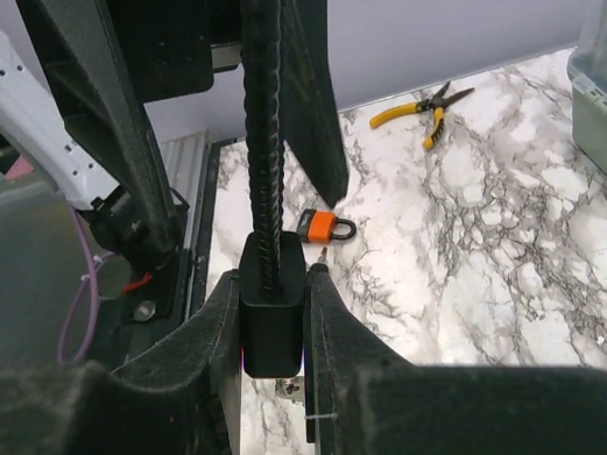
Operator: Camera distance of pixel (x=548, y=237) (centimeters)?
Robot: I'd estimate 49.0 cm.
Operator: Judging from the image, how far is pixel (x=540, y=148) from pixel (x=562, y=119) (centimeters)?
Robot: My estimate is 6.3 cm.
Operator: Measure pixel (x=213, y=29) to pixel (x=548, y=237), straight line. In centimeters, please.
Robot: That's roughly 44.1 cm.
Operator: Verify: pixel (x=168, y=114) has smaller depth from the camera than pixel (x=410, y=333).
Robot: Nope.
Operator: how far apart pixel (x=220, y=211) and pixel (x=168, y=114)
In centimeters, please.
Robot: Roughly 25.0 cm in a straight line.
Operator: What depth does the camera see pixel (x=562, y=119) at (centimeters)?
Robot: Estimated at 59.7 cm.
Operator: Compute the depth of pixel (x=213, y=29) in camera coordinates. In centimeters, please.
Robot: I'd say 17.9 cm.
Operator: Taking 80 cm as the threshold, is pixel (x=540, y=148) beyond it from the camera?
Robot: Nope.
